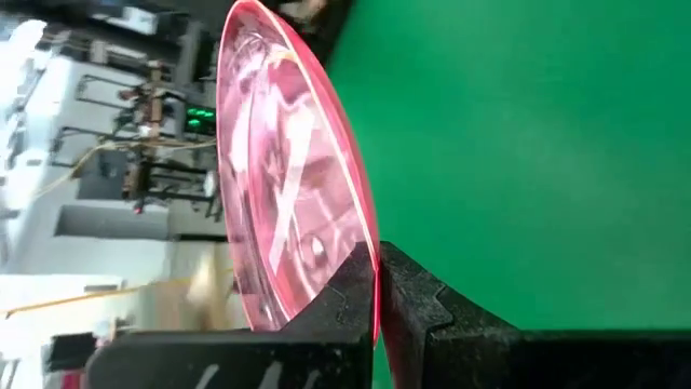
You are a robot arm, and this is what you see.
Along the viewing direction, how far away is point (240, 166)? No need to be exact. 19 centimeters
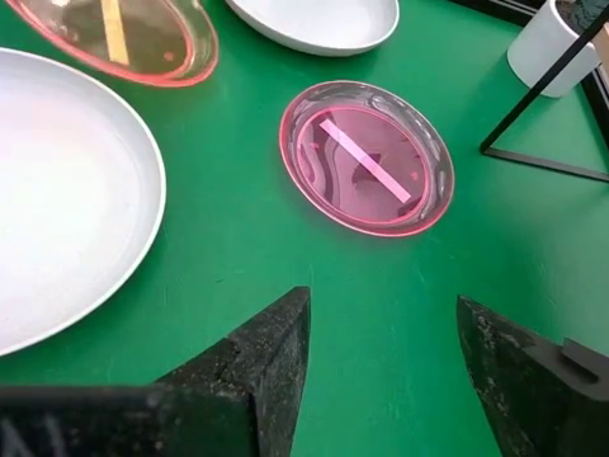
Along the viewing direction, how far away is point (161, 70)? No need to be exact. 33 centimeters
